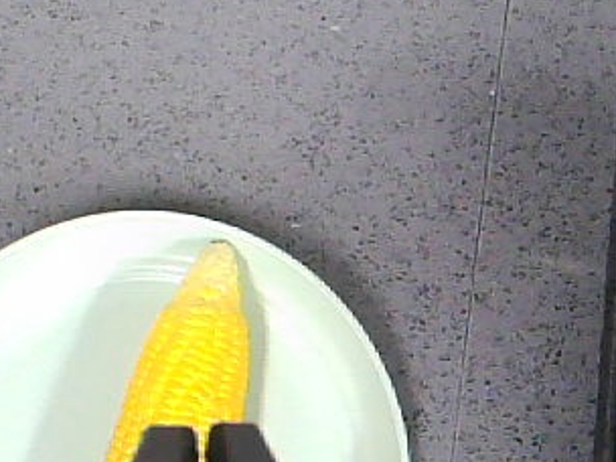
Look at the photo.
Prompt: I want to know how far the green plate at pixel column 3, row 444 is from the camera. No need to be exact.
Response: 0.37 m

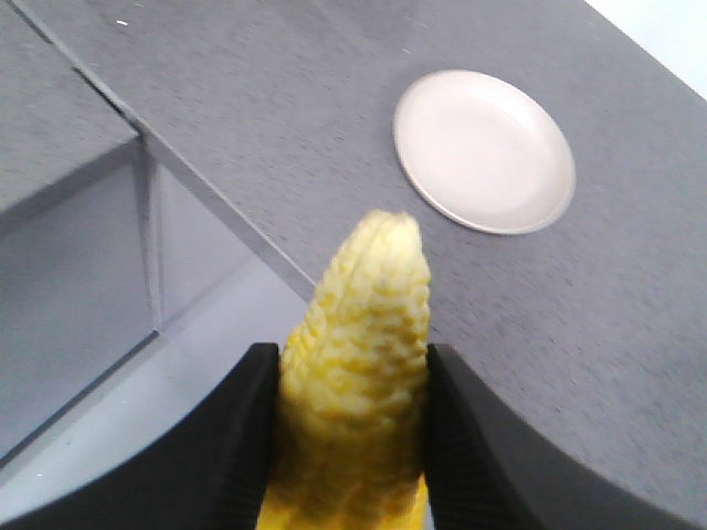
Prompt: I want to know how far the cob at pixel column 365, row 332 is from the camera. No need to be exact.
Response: 0.10 m

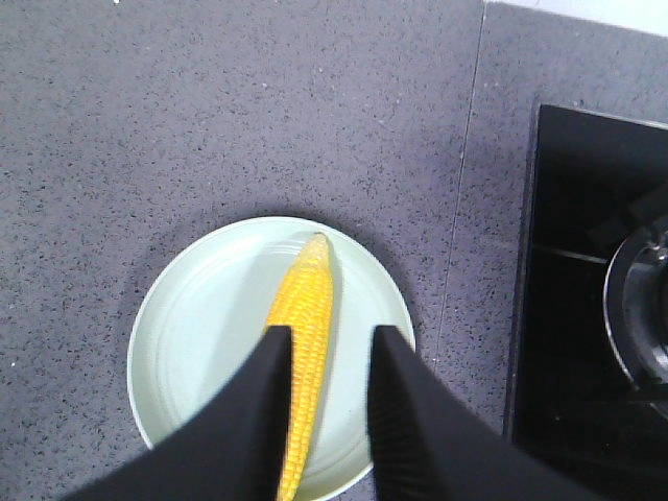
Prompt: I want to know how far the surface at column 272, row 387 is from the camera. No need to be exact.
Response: 0.09 m

